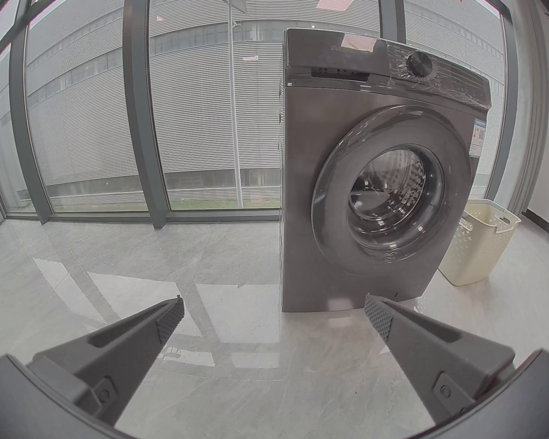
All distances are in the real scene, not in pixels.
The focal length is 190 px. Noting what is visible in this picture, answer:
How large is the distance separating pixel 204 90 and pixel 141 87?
0.367 m

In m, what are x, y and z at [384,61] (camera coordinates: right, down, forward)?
(0.223, -0.308, 0.277)

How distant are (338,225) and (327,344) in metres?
0.420

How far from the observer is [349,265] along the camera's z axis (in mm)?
541

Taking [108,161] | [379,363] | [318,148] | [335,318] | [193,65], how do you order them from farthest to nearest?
[108,161], [193,65], [335,318], [379,363], [318,148]

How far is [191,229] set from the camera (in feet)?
3.873

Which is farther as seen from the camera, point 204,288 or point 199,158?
point 199,158

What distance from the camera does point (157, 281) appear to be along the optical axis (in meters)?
0.788

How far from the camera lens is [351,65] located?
11.18 inches

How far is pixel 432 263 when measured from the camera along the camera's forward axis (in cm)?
56.8

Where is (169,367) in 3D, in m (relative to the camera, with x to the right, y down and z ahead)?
(-0.322, 0.472, 0.477)

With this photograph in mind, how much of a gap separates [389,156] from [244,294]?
0.694 m

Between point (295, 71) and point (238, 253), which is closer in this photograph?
point (295, 71)

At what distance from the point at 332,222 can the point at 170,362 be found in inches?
25.44

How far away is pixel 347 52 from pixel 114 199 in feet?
5.481

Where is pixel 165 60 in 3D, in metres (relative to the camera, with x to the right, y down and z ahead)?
(-0.622, -0.895, 0.788)

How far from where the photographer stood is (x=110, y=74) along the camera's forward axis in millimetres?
755

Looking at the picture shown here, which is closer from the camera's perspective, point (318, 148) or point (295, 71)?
point (295, 71)

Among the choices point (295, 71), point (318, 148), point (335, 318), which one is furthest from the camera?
point (335, 318)

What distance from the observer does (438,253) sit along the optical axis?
547 mm

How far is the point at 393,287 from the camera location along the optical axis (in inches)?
24.32

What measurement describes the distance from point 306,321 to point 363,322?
21.0cm

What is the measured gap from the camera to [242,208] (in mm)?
1301
